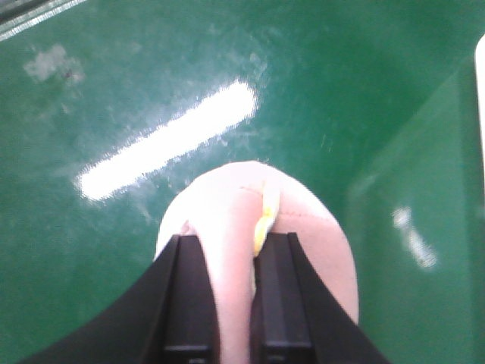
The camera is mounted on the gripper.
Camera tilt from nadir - 20°
